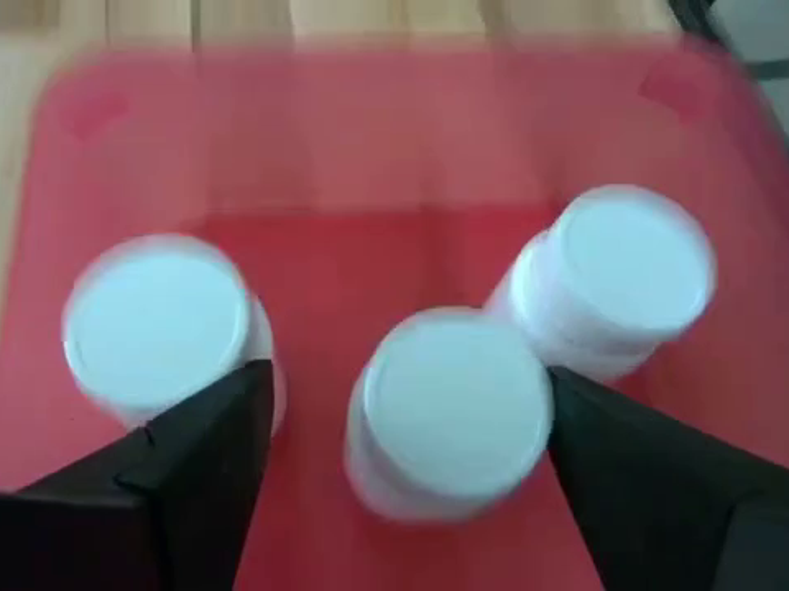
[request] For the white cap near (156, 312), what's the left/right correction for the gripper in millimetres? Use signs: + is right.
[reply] -52
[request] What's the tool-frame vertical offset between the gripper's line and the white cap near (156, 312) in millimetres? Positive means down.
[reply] -17
